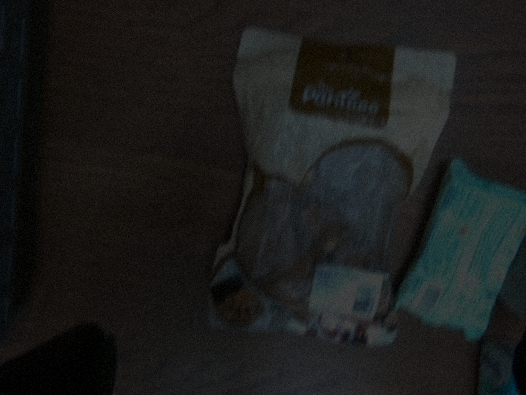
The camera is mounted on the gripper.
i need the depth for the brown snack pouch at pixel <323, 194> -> About 280 mm from the camera.
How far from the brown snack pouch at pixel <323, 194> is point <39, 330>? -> Straight line: 254 mm.
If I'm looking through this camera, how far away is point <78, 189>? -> Roughly 323 mm.
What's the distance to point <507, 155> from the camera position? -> Looks like 299 mm.
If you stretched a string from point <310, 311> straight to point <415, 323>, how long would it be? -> The distance is about 97 mm.
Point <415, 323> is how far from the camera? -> About 316 mm.
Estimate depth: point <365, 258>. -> 279 mm from the camera.
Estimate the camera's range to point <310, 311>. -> That's 291 mm.
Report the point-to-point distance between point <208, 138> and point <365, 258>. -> Approximately 149 mm.
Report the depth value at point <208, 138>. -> It's roughly 313 mm from the lens.
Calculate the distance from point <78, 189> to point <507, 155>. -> Just about 338 mm.
